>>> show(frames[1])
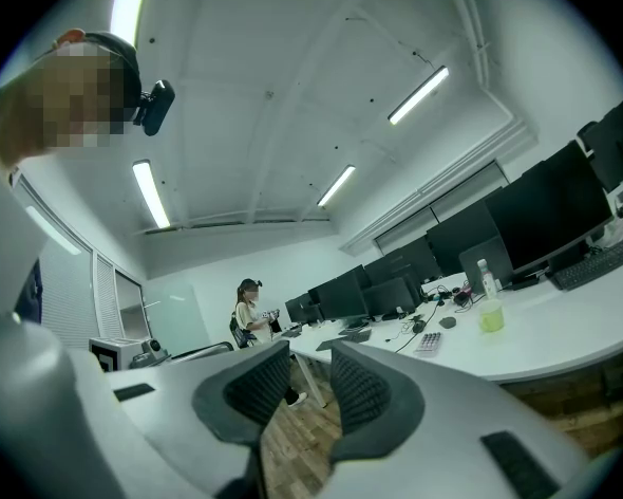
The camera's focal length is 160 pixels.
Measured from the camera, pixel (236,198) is 10.1 feet away.
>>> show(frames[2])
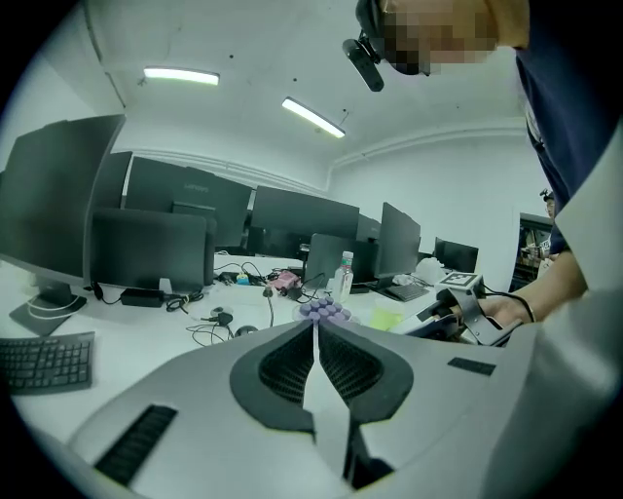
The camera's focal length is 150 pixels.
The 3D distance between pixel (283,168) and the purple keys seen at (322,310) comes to 11.2 feet.
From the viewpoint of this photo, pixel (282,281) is 2.1 feet away.
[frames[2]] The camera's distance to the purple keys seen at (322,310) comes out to 0.7 feet.
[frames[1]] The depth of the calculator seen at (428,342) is 1.6 feet.
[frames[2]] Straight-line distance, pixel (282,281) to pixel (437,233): 7.9 feet.
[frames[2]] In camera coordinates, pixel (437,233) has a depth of 6.1 feet.
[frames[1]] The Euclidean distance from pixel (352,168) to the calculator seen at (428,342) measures 9.5 feet.
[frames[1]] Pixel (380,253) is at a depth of 14.0 feet.
